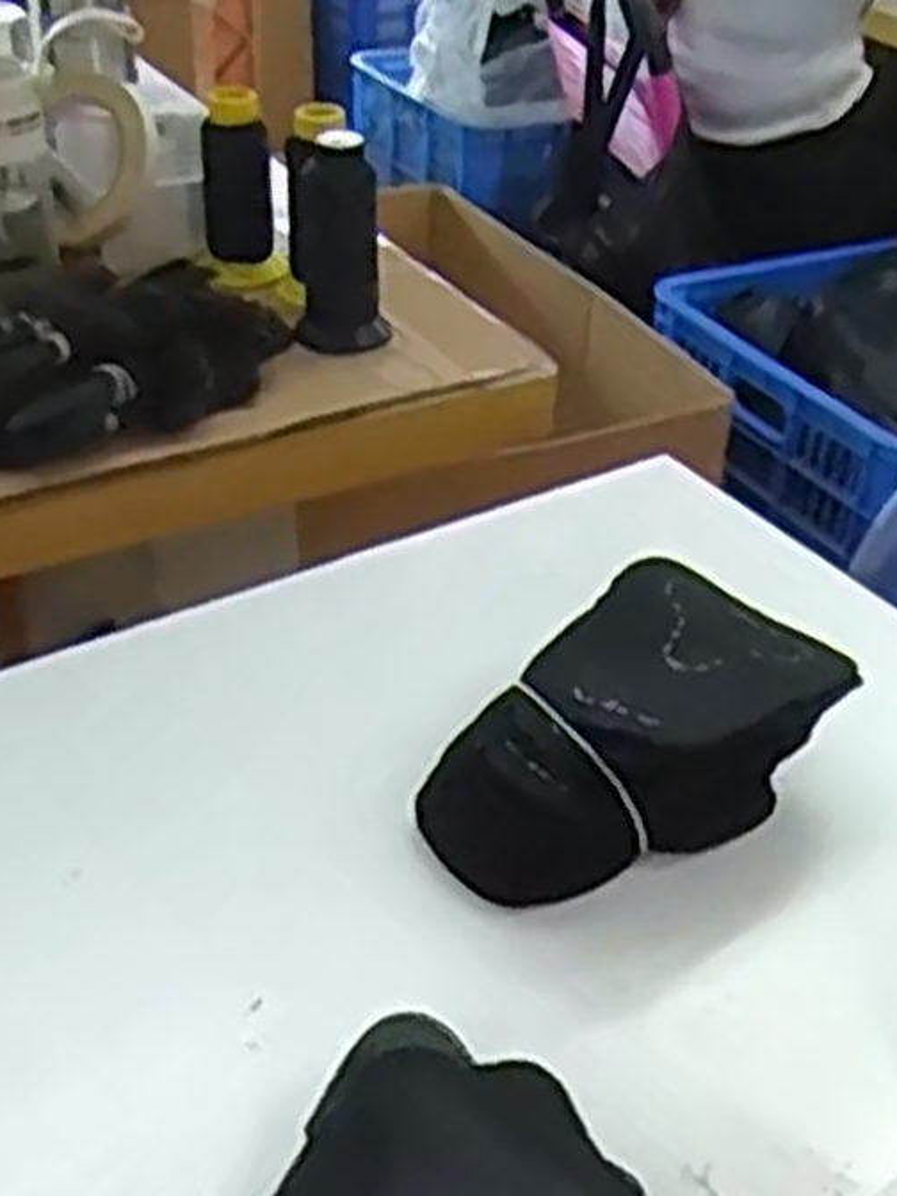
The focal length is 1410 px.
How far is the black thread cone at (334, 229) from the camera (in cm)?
86.2
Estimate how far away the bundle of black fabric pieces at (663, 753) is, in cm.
55.8
